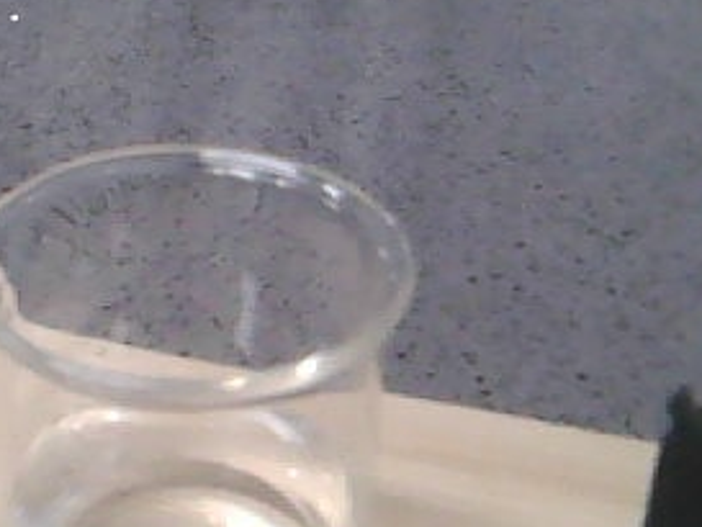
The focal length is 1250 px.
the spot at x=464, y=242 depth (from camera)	30 cm
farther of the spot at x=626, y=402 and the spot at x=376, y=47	the spot at x=376, y=47
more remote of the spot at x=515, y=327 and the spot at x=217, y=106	the spot at x=217, y=106
